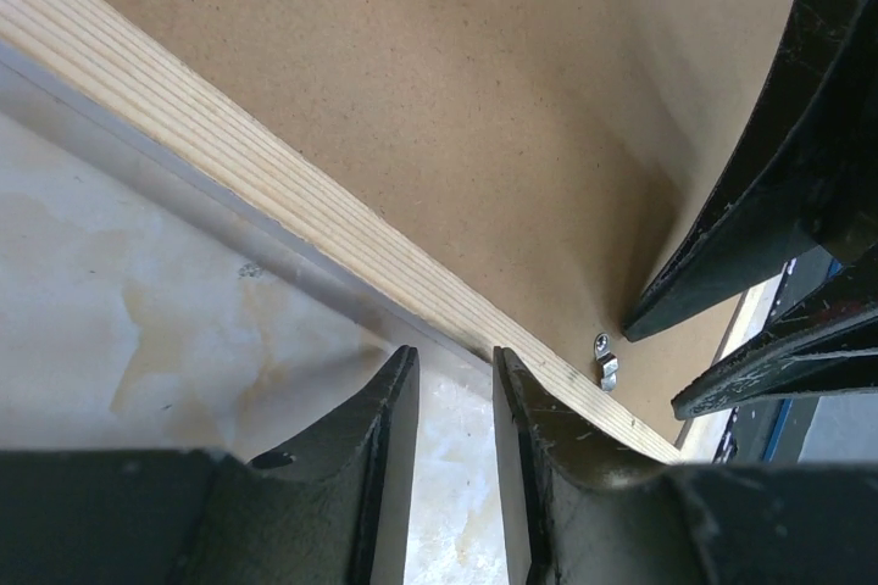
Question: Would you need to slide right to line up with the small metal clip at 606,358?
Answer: yes

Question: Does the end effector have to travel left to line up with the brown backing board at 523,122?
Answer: no

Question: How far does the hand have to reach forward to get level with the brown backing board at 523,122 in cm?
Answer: Only counting the approach direction, the brown backing board at 523,122 is forward of the fingertip plane by 5.8 centimeters.

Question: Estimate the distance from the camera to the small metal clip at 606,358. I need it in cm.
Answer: The camera's distance to the small metal clip at 606,358 comes out to 19.5 centimeters.

